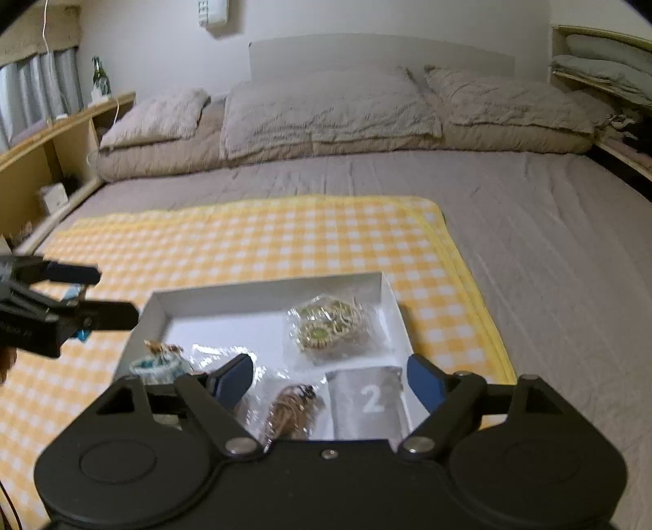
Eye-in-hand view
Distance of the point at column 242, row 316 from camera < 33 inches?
Yes.
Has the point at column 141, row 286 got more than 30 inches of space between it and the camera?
No.
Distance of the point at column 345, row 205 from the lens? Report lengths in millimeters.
609
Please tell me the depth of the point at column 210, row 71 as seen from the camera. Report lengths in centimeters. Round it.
97
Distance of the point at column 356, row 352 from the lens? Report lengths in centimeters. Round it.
34
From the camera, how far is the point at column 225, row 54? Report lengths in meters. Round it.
0.92
